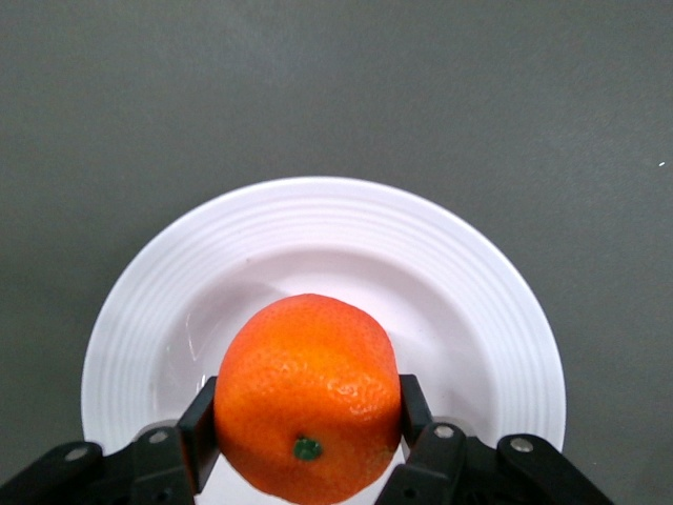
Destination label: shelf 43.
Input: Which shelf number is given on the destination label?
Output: The destination label gives shelf number 43.
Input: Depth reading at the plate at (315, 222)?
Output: 18.0 cm
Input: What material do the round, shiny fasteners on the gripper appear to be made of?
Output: Metal
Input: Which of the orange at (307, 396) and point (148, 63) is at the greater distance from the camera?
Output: point (148, 63)
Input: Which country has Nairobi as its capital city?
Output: Nairobi is the capital city of Kenya.
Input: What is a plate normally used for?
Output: A plate is normally used for serving or holding food.
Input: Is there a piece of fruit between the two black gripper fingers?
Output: Yes, a piece of fruit is positioned between the two black fingers.
